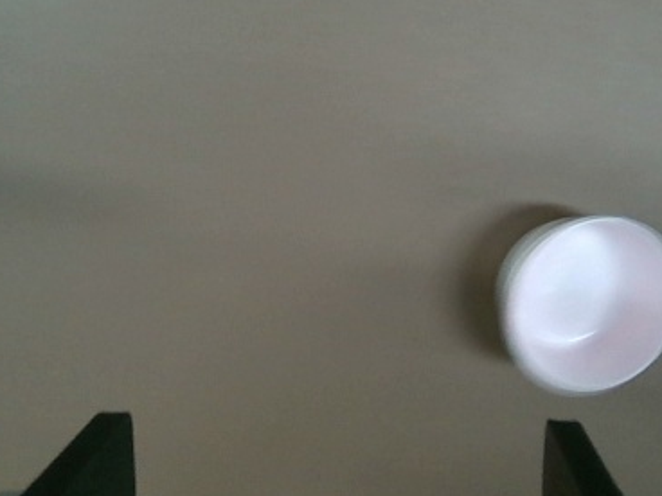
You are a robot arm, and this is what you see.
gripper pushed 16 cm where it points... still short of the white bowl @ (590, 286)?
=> yes
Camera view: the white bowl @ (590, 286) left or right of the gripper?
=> Right, no doubt.
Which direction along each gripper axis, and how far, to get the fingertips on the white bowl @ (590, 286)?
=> It's 15.4 cm right, 3.0 cm down and 32.0 cm forward in the gripper's frame.
